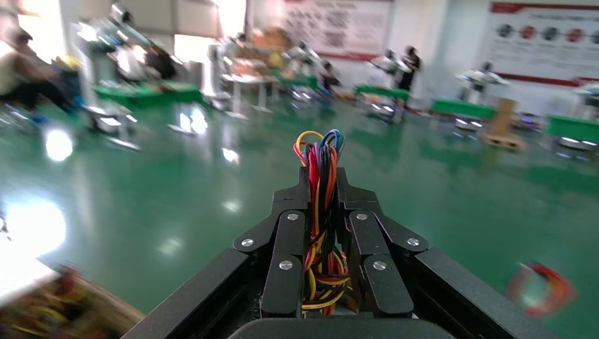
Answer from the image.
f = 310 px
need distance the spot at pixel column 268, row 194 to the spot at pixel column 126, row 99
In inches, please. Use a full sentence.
The straight-line distance between the spot at pixel column 268, row 194 and the spot at pixel column 126, row 99 is 72.0 in.
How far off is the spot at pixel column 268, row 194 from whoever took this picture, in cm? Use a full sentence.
The spot at pixel column 268, row 194 is at a depth of 275.4 cm.
